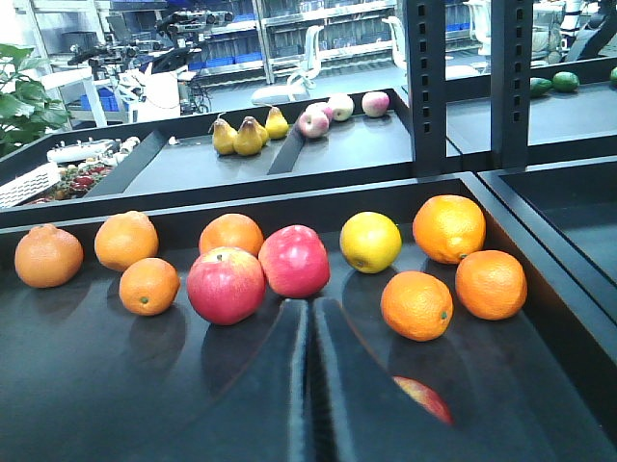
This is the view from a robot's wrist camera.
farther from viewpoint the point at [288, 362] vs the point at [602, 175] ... The point at [602, 175].
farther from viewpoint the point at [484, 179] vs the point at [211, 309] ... The point at [484, 179].
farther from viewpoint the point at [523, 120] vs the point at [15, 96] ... The point at [15, 96].
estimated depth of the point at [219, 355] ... 544 mm.
